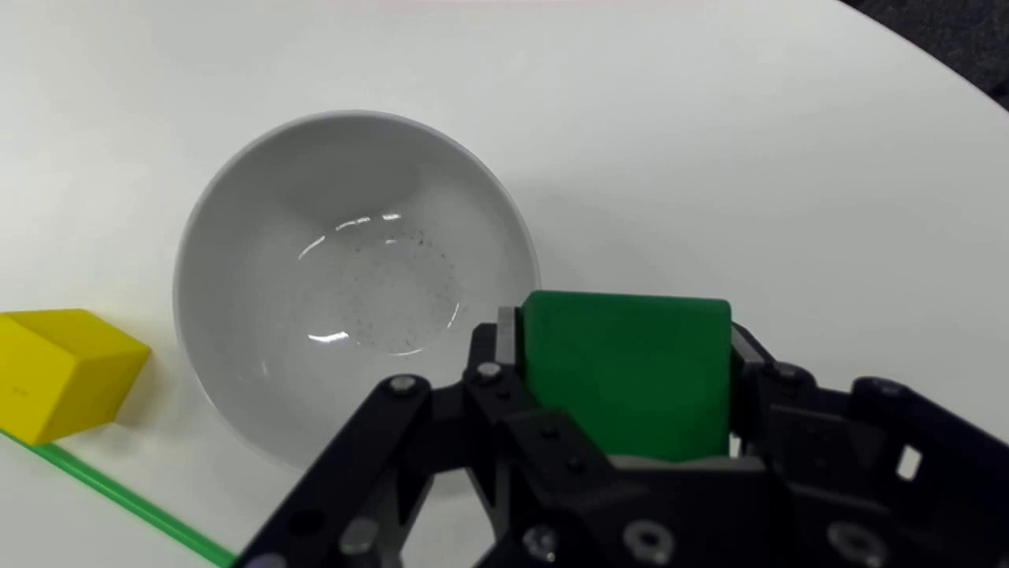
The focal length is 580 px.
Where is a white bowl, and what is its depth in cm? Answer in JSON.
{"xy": [355, 251], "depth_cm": 30.1}
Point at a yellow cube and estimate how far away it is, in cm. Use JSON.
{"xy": [72, 360], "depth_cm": 27.4}
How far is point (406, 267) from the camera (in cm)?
30.3
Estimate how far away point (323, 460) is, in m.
0.10
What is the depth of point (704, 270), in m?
0.31
